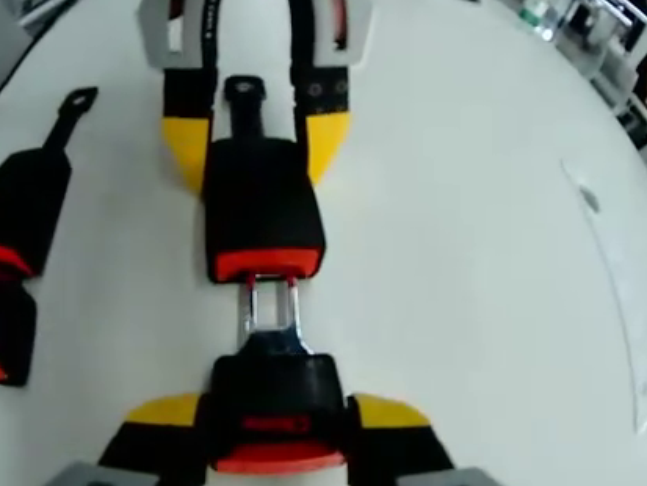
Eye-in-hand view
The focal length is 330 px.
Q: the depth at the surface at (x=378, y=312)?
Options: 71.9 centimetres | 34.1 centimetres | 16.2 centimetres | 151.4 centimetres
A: 16.2 centimetres
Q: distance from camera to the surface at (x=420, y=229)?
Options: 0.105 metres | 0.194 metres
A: 0.194 metres
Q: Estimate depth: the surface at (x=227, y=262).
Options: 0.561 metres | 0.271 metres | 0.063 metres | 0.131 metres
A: 0.131 metres
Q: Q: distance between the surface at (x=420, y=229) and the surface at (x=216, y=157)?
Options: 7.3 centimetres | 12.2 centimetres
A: 12.2 centimetres
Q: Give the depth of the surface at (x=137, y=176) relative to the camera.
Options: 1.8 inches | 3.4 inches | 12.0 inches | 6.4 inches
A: 6.4 inches
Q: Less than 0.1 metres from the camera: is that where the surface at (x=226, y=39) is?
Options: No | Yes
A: No
